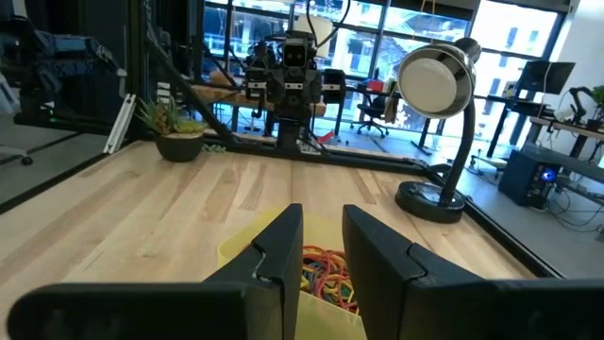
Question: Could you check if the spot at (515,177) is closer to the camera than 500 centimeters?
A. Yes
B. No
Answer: A. Yes

